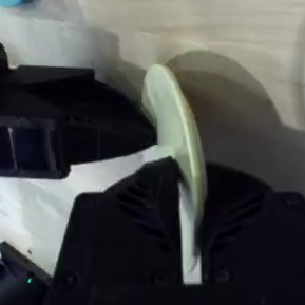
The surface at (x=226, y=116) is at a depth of 21.4 cm.
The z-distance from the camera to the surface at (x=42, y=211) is 45.4 cm.
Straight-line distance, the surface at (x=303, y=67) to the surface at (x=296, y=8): 2.6 cm.
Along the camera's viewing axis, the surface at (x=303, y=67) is 17.1 cm out.
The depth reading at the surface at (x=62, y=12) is 28.1 cm.
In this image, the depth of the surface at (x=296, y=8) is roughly 16.3 cm.
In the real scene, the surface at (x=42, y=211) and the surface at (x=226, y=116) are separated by 30.4 cm, point to point.
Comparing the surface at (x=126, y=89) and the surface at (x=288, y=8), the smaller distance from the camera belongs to the surface at (x=288, y=8).
